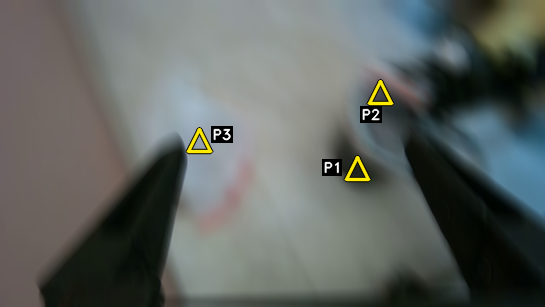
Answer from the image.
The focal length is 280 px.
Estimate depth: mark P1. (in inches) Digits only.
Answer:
31.0
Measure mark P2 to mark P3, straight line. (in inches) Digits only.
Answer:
17.3
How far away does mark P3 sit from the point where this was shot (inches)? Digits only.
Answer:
27.1
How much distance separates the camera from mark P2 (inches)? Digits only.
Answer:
24.2
